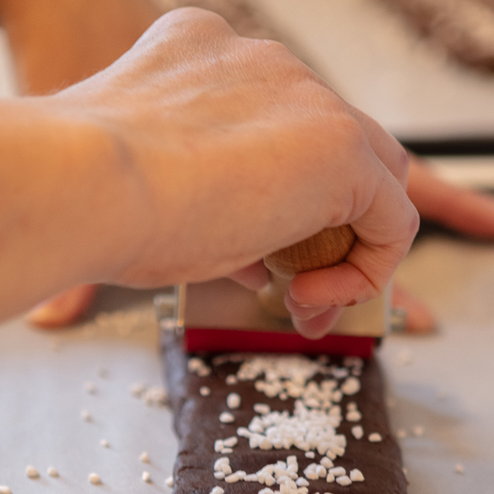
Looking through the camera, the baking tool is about thirty-eight centimetres away.
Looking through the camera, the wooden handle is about thirty-one centimetres away.
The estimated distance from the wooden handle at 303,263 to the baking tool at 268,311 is seven centimetres.
